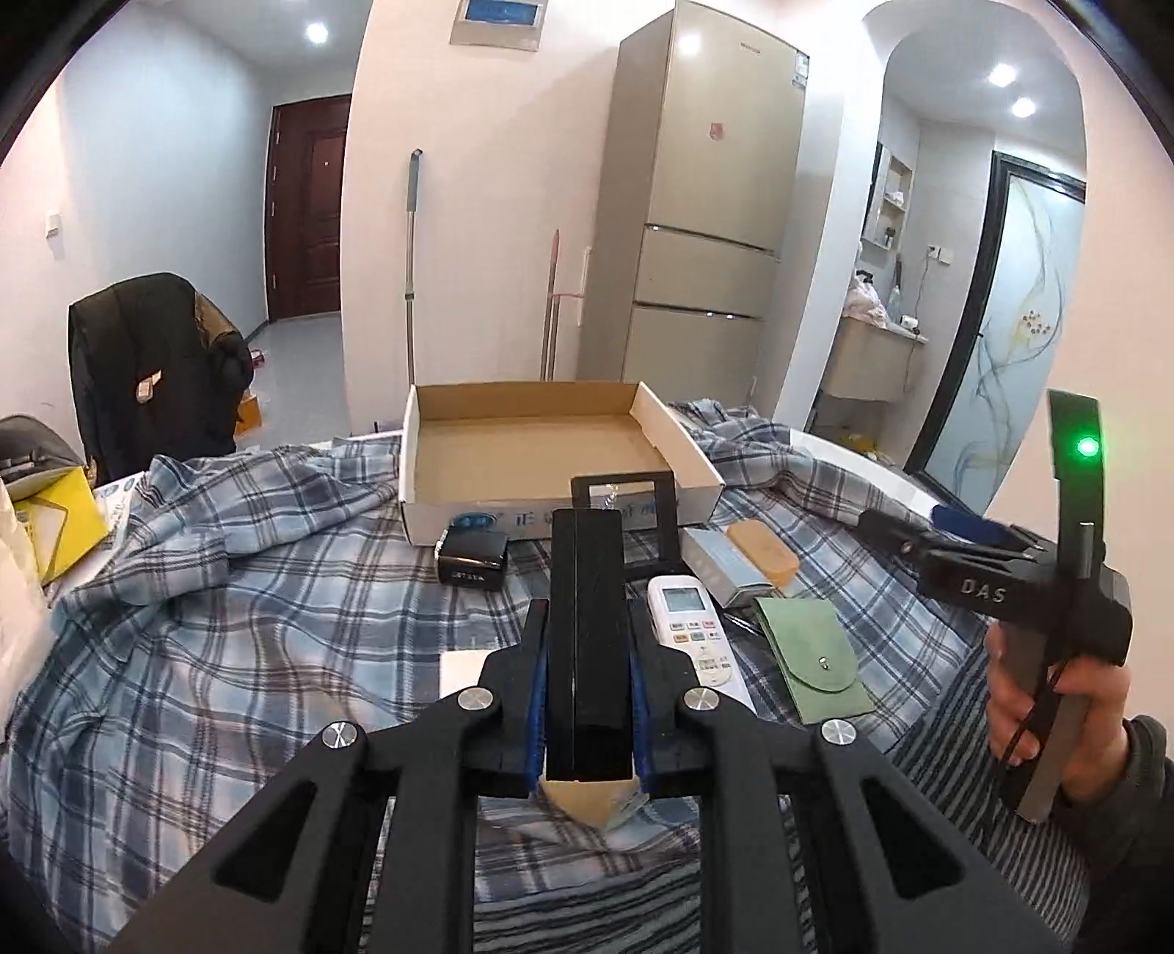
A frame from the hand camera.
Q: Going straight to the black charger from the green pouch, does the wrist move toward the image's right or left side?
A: Left
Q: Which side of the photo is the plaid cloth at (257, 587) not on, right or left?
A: Right
